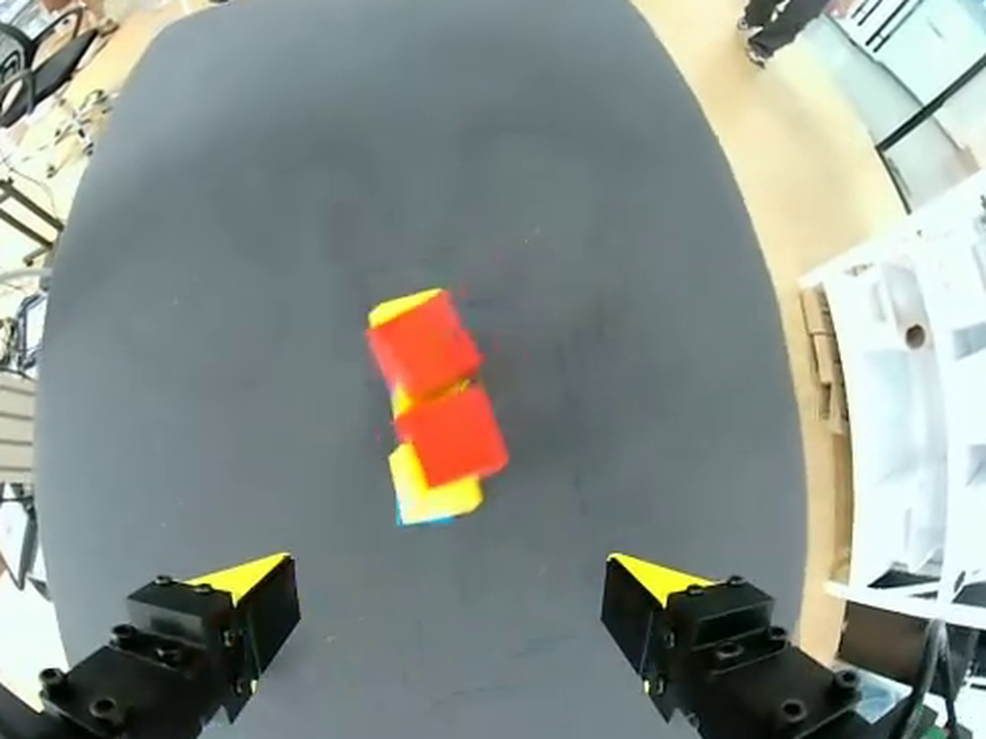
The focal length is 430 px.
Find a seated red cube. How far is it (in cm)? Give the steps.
Position in the image: (455, 435)
Edges: (417, 452), (495, 425)
Size in pixels = sqrt((495 - 417)**2 + (452 - 425)**2) = 83 px
Physical size ~ 2.8 cm
Depth = focal length * physical size / size in pixels = 430 * 2.8 / 83 = 14.5 cm
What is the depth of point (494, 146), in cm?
29.5
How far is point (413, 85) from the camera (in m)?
0.298
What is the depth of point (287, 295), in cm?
26.8
